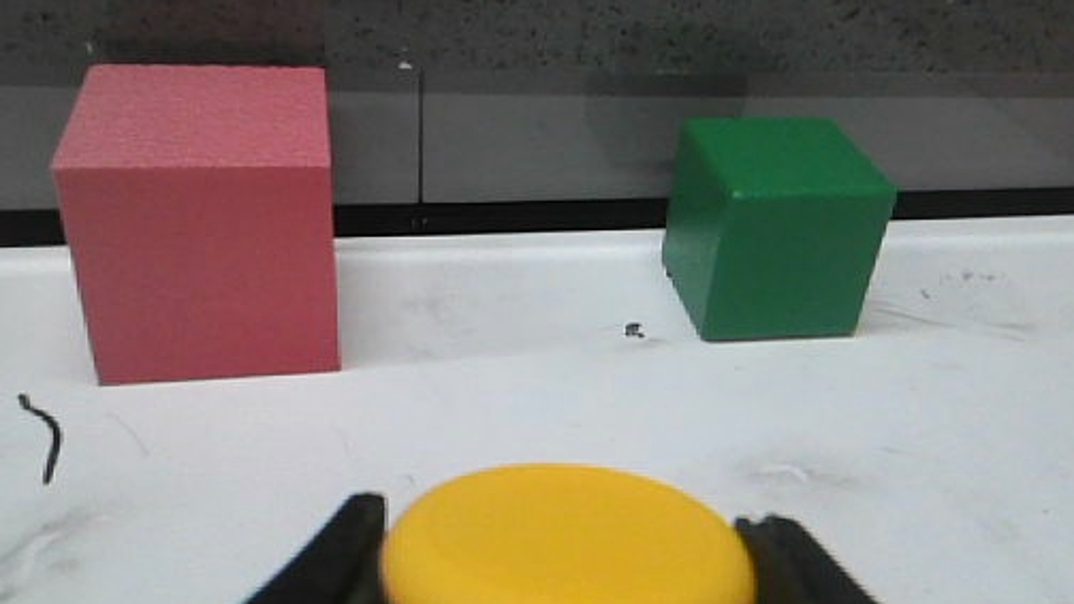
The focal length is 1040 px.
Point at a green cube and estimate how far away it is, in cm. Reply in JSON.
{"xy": [782, 208], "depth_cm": 28.3}
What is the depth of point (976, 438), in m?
0.280
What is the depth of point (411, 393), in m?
0.273
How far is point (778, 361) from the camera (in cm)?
30.1
